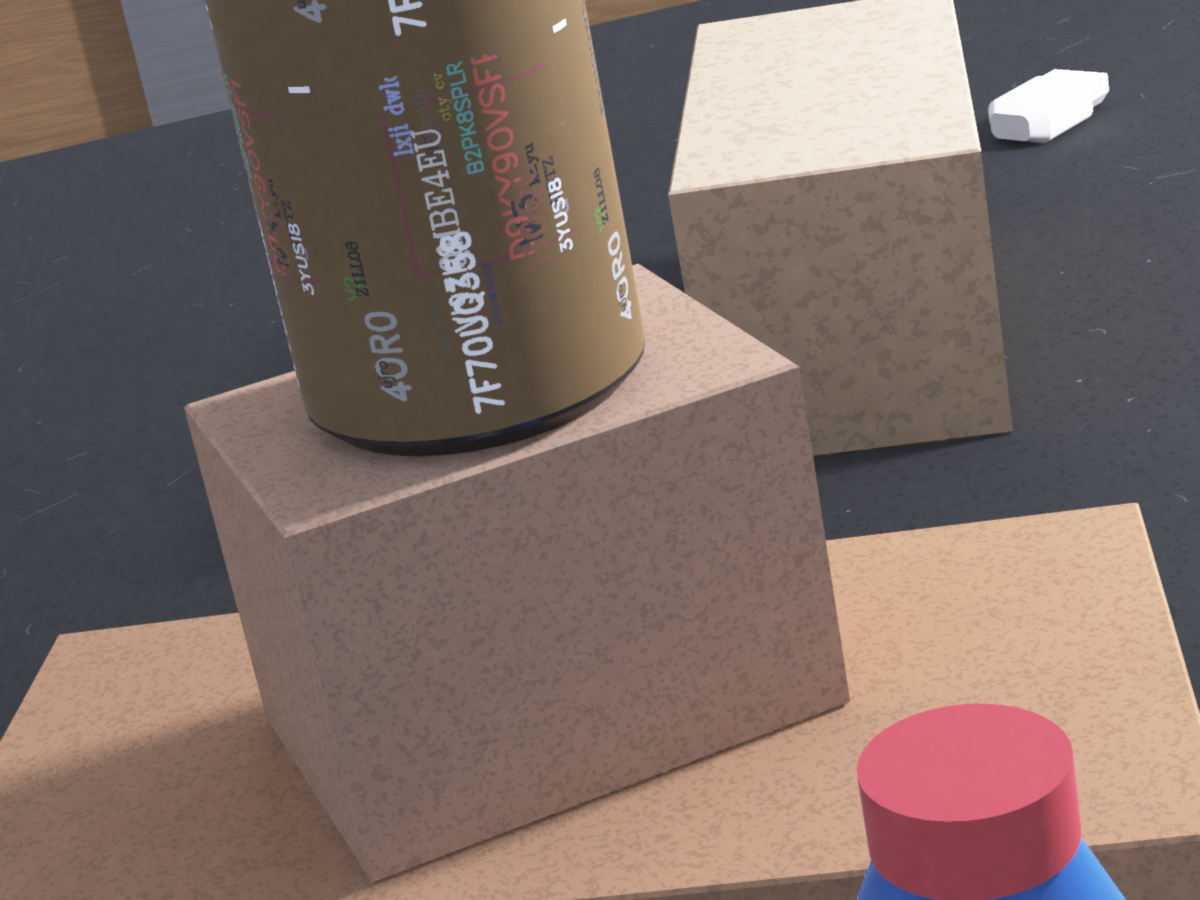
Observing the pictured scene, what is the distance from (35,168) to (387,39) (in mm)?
751

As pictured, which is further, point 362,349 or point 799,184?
point 799,184

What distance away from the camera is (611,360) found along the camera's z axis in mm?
447

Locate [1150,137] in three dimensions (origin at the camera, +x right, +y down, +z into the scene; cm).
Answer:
(20.1, -11.4, 89.5)

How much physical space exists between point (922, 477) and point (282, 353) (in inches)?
10.53

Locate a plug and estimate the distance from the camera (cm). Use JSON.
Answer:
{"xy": [1047, 106], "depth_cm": 90.2}

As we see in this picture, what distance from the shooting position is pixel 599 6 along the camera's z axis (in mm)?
2809

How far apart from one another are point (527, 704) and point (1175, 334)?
342 millimetres

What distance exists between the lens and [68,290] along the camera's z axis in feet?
3.123

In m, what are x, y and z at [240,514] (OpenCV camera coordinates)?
(-0.068, 0.012, 0.464)

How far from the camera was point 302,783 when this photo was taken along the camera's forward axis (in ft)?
1.618

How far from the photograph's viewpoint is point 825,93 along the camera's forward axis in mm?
724

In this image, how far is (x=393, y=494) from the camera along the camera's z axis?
432 millimetres

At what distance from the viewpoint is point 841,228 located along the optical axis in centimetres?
66.6

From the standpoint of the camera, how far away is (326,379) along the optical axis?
0.444 meters

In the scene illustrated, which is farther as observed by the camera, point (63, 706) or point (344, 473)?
point (63, 706)

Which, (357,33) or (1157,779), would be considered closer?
(357,33)

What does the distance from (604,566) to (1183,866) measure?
0.380 feet
